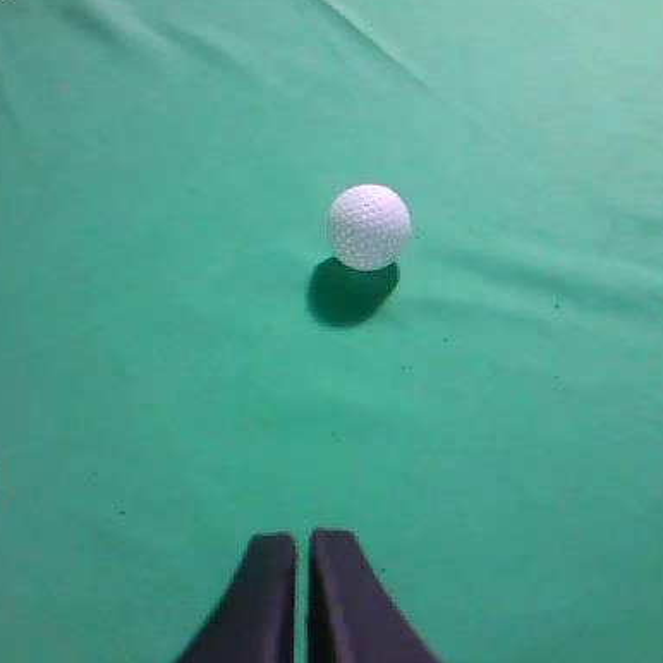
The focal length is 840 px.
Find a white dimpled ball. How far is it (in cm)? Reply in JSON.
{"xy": [368, 215], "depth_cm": 37.4}
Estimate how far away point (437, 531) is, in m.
0.31
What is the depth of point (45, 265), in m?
0.43
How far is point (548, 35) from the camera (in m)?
0.52
